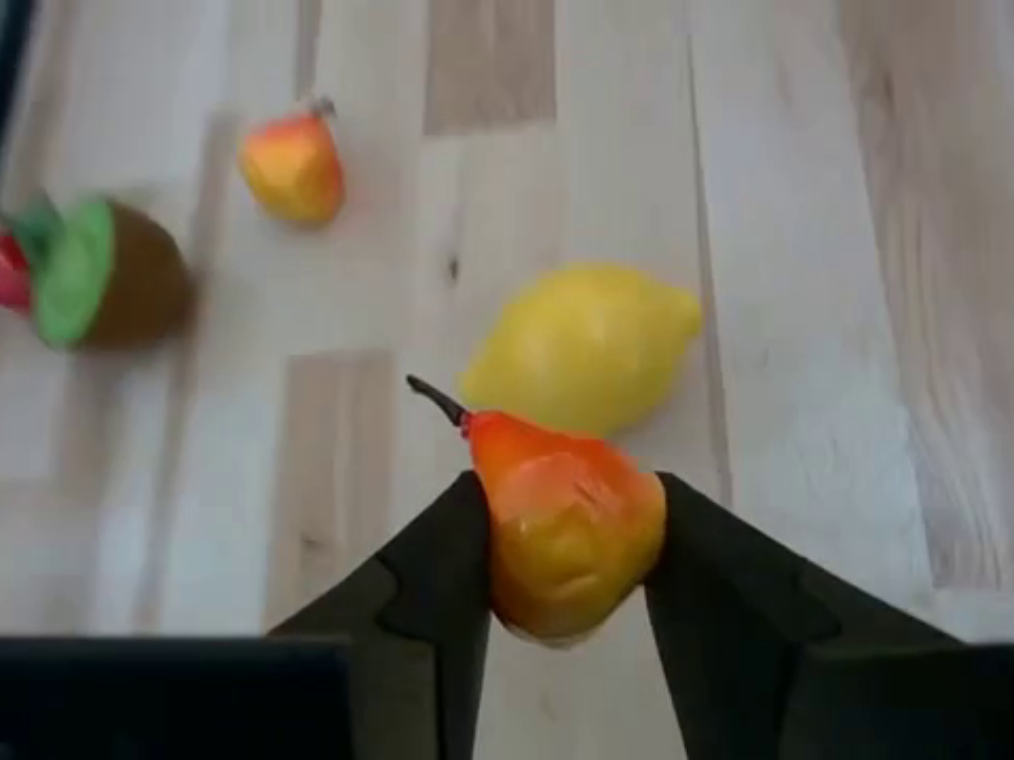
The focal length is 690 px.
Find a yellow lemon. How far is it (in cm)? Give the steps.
Pixel: (581, 347)
Opposite edges: (500, 315), (673, 388)
Span in pixels = √((673 − 500)² + (388 − 315)²) = 188 px
Physical span ≈ 4.7 cm
Depth = focal length × physical span / span in pixels = 690 × 4.7 / 188 = 17.2 cm
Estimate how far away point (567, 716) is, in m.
0.17
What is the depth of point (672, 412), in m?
0.19
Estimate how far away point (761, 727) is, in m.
0.06
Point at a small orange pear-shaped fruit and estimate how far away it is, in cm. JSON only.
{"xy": [558, 520], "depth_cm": 8.8}
